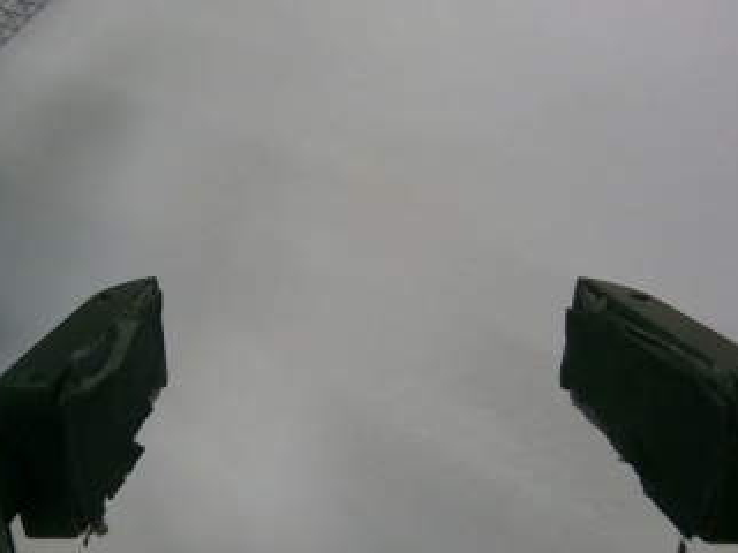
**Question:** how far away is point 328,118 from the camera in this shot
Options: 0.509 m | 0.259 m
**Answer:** 0.259 m

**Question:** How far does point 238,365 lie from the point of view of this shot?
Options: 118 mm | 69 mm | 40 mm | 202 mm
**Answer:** 202 mm

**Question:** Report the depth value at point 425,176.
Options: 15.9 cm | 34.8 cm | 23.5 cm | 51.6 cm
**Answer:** 23.5 cm

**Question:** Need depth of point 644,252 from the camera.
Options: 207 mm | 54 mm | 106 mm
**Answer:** 207 mm

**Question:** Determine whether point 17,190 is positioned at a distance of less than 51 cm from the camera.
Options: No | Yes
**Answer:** Yes

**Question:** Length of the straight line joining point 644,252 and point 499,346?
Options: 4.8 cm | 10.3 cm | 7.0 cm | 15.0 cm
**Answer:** 7.0 cm

